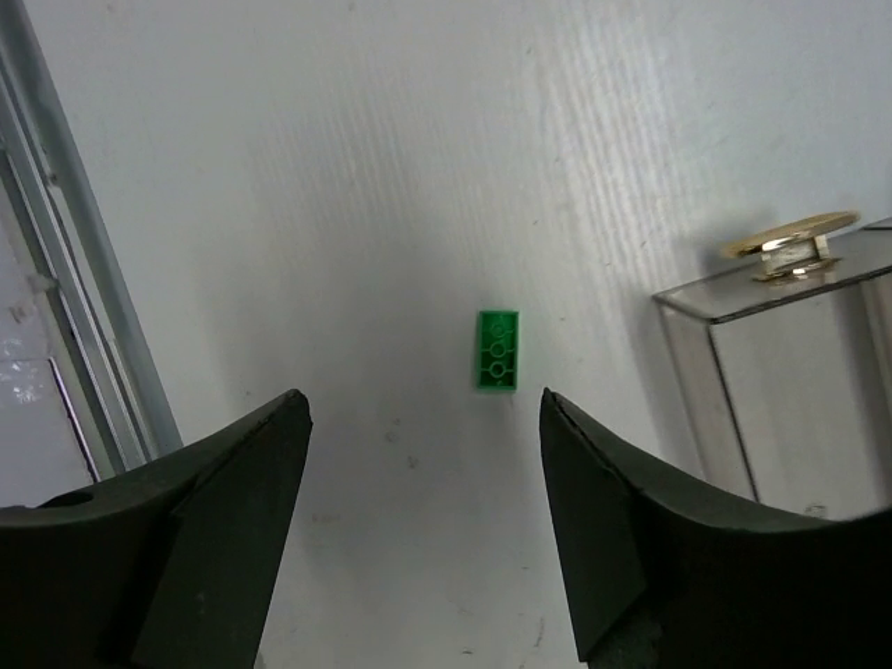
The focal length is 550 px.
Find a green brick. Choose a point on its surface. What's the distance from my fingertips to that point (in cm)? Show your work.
Where the fingertips would meet: at (423, 403), depth ≈ 14.9 cm
Green brick: at (496, 326), depth ≈ 22.6 cm
Ahead = object depth - fingertip depth = 22.6 - 14.9 = 7.7 cm
Right of the fingertips ≈ 2.7 cm
Down from the fingertips ≈ -2.3 cm
Total distance = √(ahead² + right² + down²) = √(7.7² + 2.7² + (-2.3)²) = 8.5 cm
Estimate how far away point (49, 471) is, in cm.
26.4
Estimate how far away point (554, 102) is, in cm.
21.1
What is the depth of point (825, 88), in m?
0.20
